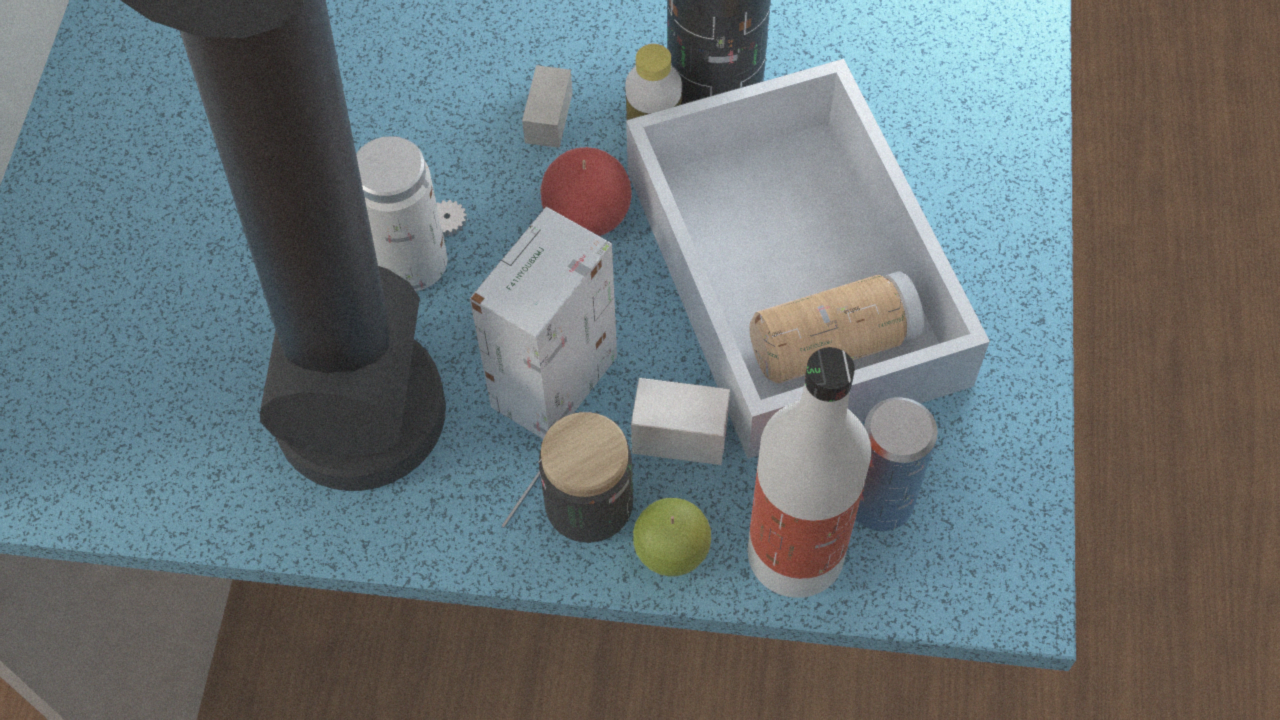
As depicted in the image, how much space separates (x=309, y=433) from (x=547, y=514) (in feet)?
0.639

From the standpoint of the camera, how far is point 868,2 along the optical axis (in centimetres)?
156.1

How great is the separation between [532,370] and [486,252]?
221 millimetres

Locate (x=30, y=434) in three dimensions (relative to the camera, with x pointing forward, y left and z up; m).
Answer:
(1.349, 0.499, -0.061)

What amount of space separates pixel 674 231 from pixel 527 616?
3.342 ft

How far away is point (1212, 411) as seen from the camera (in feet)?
7.814

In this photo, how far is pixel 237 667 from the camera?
2.211 m

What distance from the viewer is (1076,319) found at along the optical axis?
2.458 m

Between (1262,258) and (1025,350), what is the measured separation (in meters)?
1.300

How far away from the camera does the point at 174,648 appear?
2.061 m

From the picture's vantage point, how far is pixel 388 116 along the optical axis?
150.2 cm

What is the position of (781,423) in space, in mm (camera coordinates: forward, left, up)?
(1106, -95, -43)

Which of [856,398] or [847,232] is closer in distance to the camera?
[856,398]

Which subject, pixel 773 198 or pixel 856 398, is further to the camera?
pixel 773 198

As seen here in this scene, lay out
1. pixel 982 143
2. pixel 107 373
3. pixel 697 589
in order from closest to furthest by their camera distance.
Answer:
pixel 697 589 → pixel 107 373 → pixel 982 143

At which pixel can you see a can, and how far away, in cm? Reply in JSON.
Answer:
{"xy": [895, 462], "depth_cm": 118.6}

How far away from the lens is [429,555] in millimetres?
1293

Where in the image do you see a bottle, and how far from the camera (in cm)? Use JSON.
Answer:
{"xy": [809, 482], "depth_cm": 110.2}

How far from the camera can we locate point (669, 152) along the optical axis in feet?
4.741
